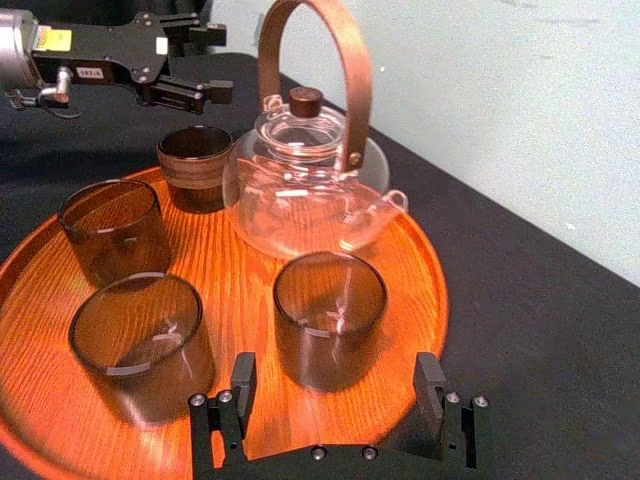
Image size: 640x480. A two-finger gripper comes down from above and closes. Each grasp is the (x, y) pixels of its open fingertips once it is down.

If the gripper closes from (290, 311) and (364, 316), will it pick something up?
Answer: No

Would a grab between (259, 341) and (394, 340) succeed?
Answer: Yes

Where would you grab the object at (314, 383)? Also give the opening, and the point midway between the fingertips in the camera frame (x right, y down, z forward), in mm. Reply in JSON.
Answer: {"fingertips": [[257, 312], [397, 326]], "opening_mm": 86, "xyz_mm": [3, 45, 242]}

